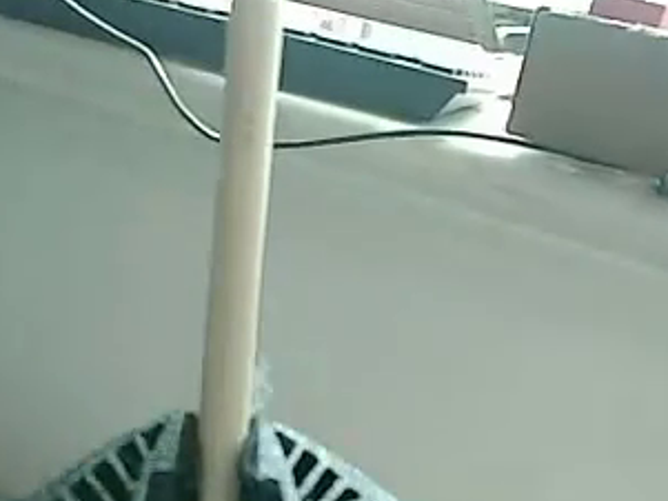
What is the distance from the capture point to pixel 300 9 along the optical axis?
0.861 meters

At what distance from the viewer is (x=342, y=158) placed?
1.393 feet

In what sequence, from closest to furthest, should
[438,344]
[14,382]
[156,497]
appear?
[156,497] < [438,344] < [14,382]

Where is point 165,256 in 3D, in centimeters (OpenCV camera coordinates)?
(-8.5, 0.3, 50.1)

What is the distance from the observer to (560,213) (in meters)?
0.390

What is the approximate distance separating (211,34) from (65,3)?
0.075m

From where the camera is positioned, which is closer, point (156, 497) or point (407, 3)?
point (156, 497)

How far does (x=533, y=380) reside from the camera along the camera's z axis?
1.416 feet

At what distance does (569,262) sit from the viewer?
0.410 m

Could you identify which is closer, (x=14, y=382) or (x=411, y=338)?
(x=411, y=338)

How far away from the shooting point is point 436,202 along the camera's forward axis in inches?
16.36

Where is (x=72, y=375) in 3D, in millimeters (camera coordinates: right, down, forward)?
(-143, 69, 540)

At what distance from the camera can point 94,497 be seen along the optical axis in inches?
4.26

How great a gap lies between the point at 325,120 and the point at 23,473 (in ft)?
0.963

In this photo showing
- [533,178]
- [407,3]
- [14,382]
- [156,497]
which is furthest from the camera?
[407,3]

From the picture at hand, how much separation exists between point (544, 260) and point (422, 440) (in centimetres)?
10.4

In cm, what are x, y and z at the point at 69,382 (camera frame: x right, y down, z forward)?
(-14.5, 7.3, 54.2)

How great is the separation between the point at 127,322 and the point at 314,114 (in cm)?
16.9

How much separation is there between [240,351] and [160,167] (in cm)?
38.1

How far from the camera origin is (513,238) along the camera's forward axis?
1.358 feet

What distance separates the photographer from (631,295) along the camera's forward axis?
40.4cm

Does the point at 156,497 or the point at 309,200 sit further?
the point at 309,200
